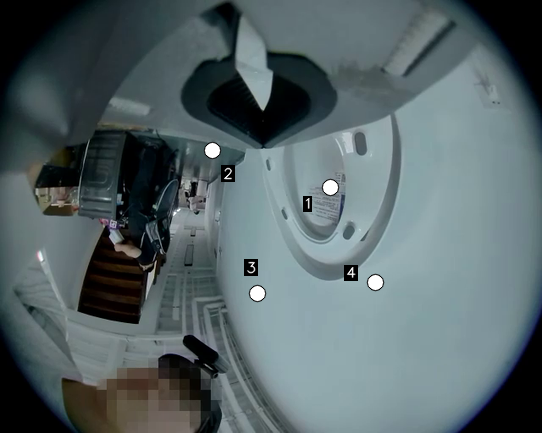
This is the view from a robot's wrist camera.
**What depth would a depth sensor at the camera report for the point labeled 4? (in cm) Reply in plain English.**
26.2cm.

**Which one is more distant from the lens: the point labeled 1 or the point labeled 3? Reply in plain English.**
It would be the point labeled 3.

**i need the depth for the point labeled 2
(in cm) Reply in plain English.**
About 131.0cm.

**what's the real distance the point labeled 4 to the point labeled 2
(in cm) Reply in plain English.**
Straight line: 168.0cm.

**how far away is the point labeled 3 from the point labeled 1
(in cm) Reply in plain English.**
Looks like 88.6cm.

